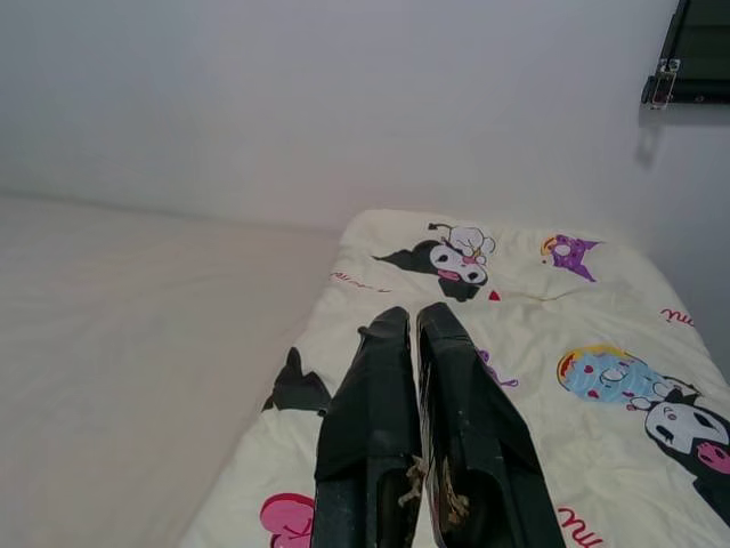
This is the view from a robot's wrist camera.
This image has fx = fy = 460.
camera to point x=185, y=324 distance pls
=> About 0.790 m
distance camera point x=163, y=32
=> About 0.939 m
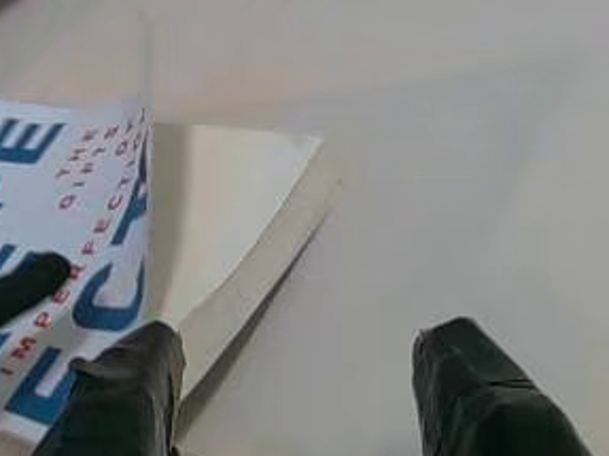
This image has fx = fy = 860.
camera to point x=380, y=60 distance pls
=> About 0.333 m
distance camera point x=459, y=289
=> About 0.261 m
